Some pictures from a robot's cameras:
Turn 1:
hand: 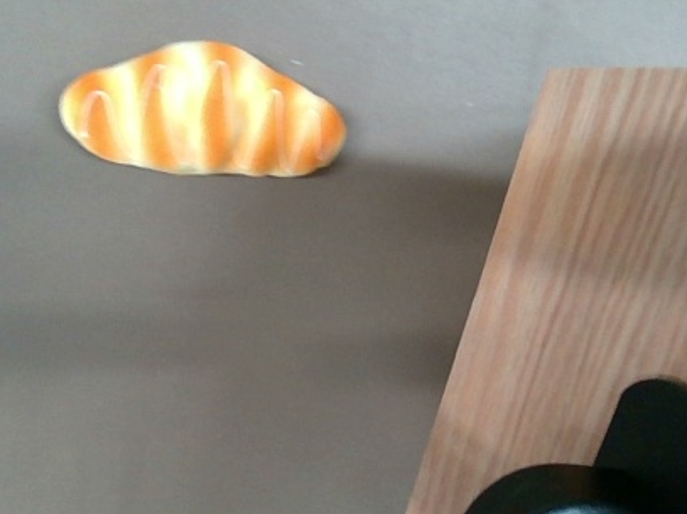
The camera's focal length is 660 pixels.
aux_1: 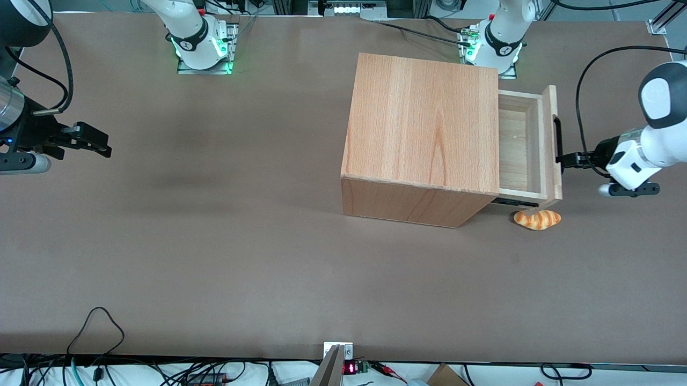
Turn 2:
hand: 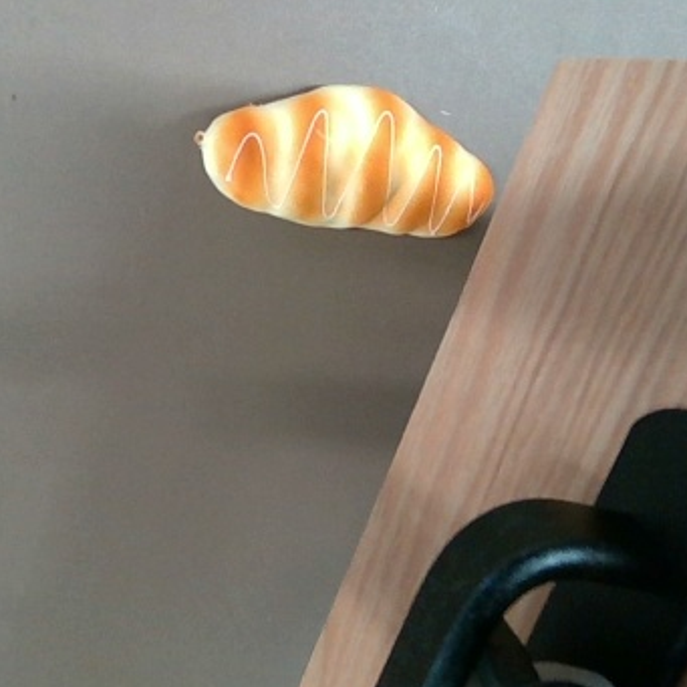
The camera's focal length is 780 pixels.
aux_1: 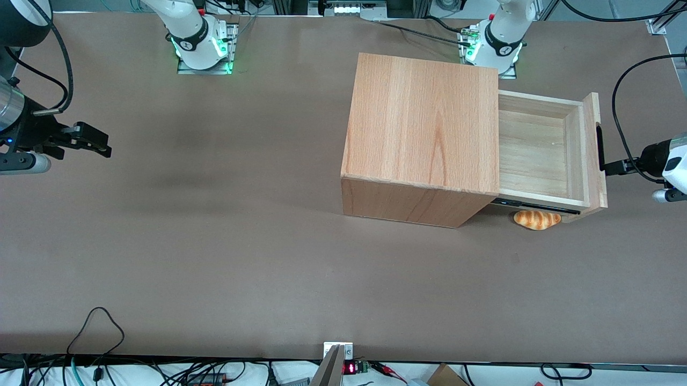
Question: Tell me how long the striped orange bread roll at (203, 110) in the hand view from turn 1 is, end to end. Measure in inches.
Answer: I make the striped orange bread roll at (203, 110) in the hand view from turn 1 about 5.3 in.

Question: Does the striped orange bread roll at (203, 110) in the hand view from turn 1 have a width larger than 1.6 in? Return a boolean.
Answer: True

